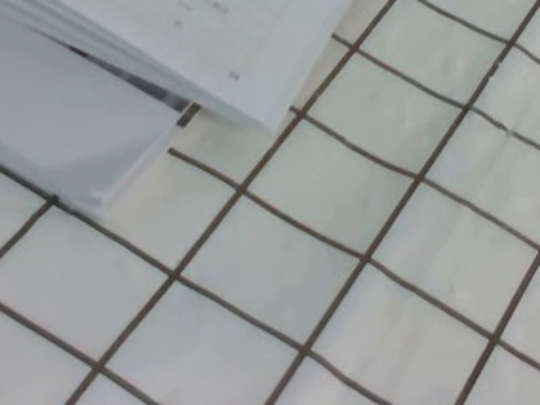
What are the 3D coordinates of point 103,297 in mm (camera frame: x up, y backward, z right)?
(-29, -360, -52)

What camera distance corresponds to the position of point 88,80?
0.389 m

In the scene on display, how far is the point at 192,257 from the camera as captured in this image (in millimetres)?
372

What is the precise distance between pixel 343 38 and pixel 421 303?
0.367 ft

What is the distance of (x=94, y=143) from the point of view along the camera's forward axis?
378 mm

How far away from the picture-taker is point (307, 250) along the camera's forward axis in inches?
14.89

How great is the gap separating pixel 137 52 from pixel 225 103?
0.112 ft

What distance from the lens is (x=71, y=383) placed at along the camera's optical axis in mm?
345

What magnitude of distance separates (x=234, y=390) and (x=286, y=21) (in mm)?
137

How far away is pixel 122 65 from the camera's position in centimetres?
39.0

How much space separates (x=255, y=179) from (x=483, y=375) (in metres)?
0.098

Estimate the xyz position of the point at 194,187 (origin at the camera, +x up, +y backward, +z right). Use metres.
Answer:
(0.005, -0.385, -0.025)

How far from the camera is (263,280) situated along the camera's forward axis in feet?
1.215

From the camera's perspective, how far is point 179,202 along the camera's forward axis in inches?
15.01

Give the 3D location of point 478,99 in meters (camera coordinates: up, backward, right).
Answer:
(0.038, -0.422, 0.077)

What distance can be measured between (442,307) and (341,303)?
33 mm

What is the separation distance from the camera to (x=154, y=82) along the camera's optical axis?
38.9 cm

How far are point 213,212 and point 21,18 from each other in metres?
0.095
